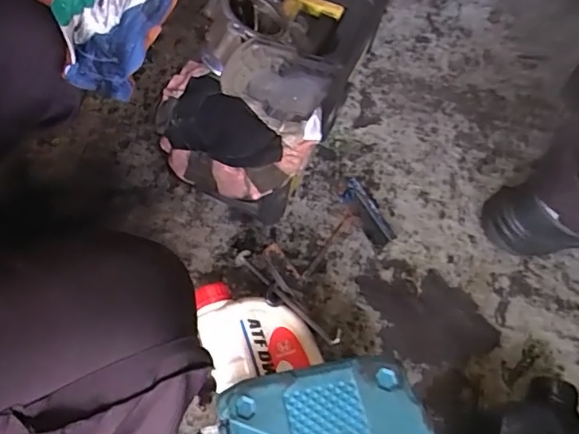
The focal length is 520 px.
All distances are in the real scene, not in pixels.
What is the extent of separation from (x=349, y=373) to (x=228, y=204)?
281 millimetres

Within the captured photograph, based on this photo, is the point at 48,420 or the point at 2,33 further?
the point at 2,33

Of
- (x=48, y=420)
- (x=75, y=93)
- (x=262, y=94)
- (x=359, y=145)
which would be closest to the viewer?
(x=48, y=420)

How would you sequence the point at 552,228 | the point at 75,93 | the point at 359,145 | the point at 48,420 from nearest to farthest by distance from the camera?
the point at 48,420 → the point at 75,93 → the point at 552,228 → the point at 359,145

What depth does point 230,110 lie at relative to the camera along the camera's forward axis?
556mm

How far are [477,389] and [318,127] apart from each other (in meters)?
0.36

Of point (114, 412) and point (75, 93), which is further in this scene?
point (75, 93)

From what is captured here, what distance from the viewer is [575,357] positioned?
0.68 meters

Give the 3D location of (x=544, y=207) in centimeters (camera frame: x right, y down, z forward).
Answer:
(27.4, -1.2, 62.8)

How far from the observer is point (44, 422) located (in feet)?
0.99

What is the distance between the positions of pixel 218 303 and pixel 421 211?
0.30 meters

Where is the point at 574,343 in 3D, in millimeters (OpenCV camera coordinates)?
(328, 146, 688)

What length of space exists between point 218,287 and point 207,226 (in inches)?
4.24

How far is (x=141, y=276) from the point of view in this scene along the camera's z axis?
368 millimetres

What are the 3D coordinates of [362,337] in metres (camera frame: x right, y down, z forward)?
(0.084, 0.145, 0.670)

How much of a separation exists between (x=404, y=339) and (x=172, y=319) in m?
0.39

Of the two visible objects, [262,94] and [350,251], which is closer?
[262,94]

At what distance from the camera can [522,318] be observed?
0.70 m

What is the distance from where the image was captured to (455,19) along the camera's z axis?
0.86 m

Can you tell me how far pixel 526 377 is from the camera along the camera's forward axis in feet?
2.20

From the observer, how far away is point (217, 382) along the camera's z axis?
1.961 ft

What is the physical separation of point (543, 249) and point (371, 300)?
22.0 cm

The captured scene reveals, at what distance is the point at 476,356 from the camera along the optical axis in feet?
2.21
